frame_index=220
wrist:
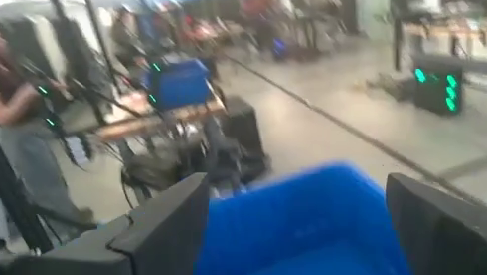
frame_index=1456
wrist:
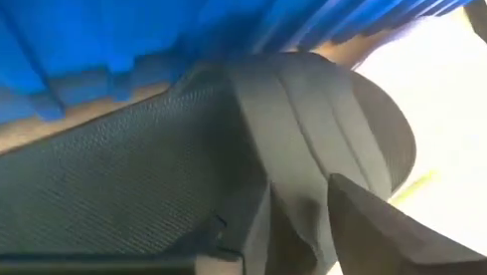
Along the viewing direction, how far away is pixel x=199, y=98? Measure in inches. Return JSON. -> {"estimate_in": 4.8}
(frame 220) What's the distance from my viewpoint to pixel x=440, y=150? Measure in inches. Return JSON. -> {"estimate_in": 102.9}
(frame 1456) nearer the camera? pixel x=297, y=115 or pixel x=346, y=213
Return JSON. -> {"estimate": "pixel x=346, y=213"}
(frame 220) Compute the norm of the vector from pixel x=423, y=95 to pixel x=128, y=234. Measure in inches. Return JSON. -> {"estimate_in": 157.9}
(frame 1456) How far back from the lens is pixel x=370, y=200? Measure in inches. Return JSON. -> {"estimate_in": 3.1}
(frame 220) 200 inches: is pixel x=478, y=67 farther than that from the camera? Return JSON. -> {"estimate": false}
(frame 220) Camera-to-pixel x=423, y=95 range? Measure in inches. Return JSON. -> {"estimate_in": 136.4}
